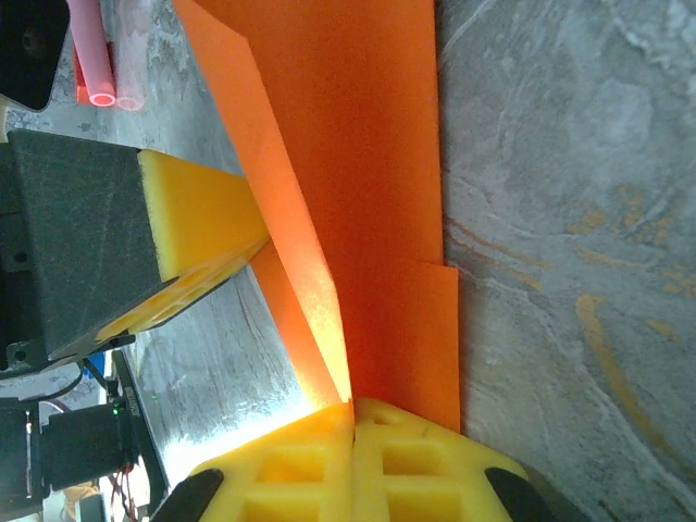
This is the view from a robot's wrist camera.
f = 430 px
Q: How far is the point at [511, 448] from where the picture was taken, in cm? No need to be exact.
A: roughly 7cm
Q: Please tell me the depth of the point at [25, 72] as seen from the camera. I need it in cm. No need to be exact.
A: roughly 14cm
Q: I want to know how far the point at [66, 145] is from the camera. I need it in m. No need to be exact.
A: roughly 0.11m
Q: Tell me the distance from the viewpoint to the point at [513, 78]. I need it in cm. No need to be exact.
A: roughly 7cm
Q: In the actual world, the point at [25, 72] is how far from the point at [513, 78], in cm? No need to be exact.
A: roughly 16cm
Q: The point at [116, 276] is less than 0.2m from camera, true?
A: yes
